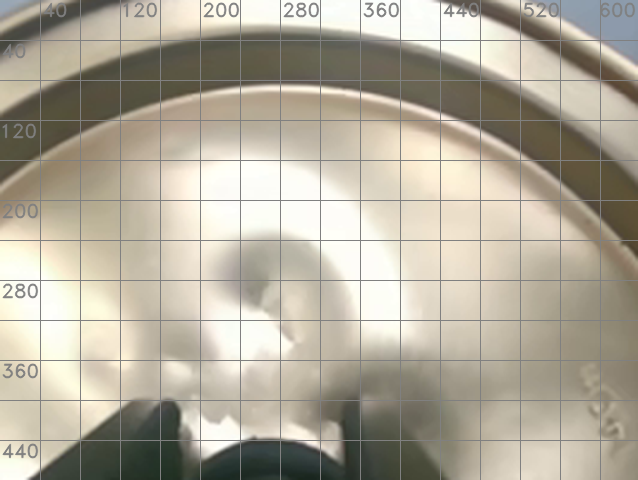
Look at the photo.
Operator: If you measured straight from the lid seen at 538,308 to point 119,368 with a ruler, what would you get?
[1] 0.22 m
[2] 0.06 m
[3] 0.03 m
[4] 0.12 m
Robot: 2
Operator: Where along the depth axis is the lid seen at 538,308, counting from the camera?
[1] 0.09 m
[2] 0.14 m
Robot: 2
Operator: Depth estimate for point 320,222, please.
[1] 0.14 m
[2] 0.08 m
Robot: 1
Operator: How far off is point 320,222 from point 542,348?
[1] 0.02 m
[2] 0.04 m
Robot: 2
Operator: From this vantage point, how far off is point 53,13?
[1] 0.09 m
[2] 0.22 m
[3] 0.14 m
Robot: 3
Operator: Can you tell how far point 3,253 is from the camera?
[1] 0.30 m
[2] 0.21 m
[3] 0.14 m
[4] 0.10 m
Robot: 3
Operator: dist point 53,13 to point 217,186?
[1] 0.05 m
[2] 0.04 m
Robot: 2
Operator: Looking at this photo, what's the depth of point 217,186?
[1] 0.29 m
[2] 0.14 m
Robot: 2
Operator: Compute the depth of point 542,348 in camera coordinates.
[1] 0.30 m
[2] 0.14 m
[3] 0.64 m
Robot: 2
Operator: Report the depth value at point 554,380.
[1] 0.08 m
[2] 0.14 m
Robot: 2
